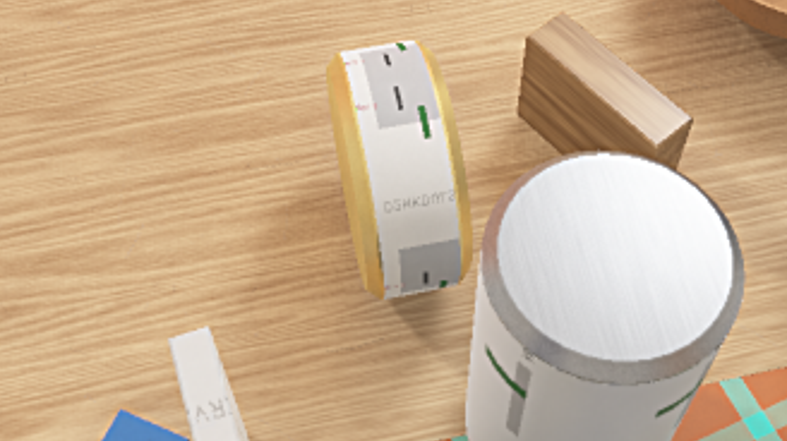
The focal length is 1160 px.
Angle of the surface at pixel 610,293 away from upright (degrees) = 90 degrees
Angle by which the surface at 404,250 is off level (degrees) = 69 degrees
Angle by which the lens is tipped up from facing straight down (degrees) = 30 degrees
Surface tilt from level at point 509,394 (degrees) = 90 degrees
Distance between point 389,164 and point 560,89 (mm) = 95 millimetres
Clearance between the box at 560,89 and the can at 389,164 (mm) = 39 millimetres
